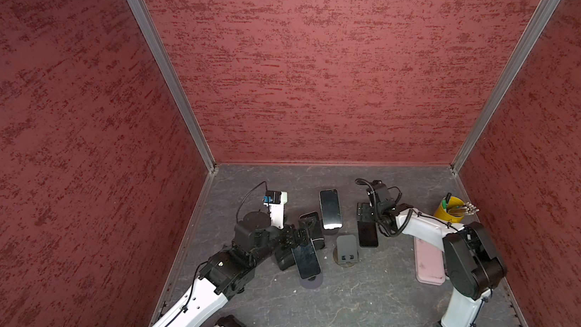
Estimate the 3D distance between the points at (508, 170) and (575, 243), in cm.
33.1
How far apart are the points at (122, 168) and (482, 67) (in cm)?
119.8
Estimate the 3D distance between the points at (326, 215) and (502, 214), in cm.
65.8
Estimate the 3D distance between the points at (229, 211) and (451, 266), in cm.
84.7
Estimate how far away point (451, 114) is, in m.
1.05
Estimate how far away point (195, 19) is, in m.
0.79
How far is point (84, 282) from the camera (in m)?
0.60
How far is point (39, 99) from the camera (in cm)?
50.6
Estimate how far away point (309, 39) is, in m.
0.82
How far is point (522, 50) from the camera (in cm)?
84.0
